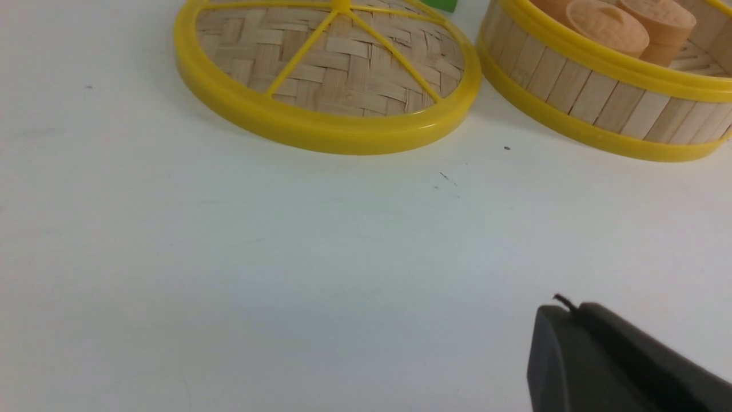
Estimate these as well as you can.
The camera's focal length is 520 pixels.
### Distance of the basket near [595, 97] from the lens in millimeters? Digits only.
358

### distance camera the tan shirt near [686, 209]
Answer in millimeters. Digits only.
Tan shirt not visible

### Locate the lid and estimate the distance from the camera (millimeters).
[338, 69], 336 millimetres

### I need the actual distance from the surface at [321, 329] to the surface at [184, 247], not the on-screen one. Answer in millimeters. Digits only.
79

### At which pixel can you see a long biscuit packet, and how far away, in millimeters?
Not in this picture

